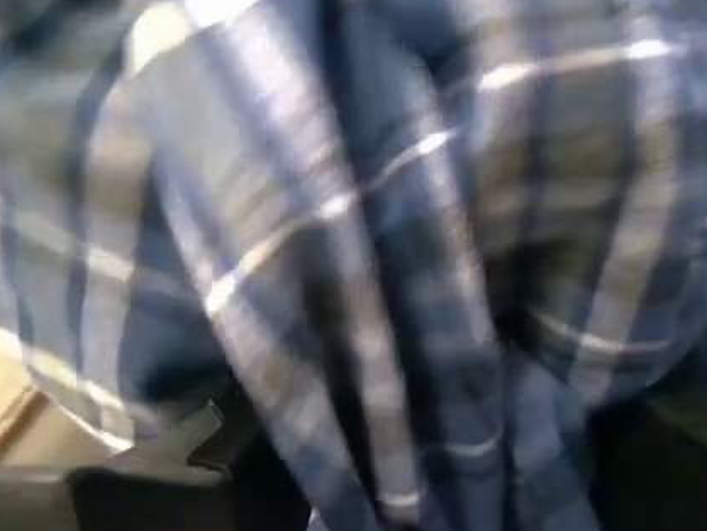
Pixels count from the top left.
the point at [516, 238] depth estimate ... 6.9 cm
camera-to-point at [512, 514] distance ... 7.6 cm
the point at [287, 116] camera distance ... 6.1 cm
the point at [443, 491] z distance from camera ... 7.2 cm
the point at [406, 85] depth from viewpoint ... 6.3 cm
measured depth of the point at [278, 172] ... 6.1 cm
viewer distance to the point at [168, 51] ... 6.3 cm
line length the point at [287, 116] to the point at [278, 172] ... 0.6 cm
